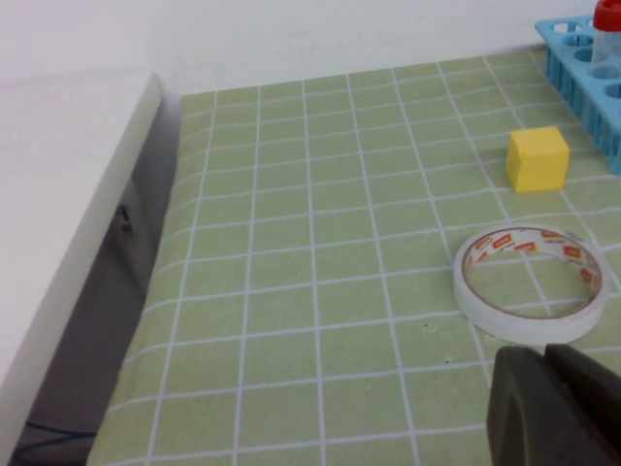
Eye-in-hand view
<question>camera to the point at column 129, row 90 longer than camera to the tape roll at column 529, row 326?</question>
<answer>Yes</answer>
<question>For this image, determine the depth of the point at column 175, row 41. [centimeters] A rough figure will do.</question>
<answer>The point at column 175, row 41 sits about 69 cm away.</answer>
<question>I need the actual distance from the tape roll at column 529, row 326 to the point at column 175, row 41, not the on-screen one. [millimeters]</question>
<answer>Roughly 520 mm in a straight line.</answer>
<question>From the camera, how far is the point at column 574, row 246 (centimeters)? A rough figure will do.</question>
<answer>It's roughly 41 cm from the lens.</answer>
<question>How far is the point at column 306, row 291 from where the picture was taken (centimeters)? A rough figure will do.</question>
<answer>Looks like 43 cm.</answer>
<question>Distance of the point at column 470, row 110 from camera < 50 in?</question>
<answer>Yes</answer>
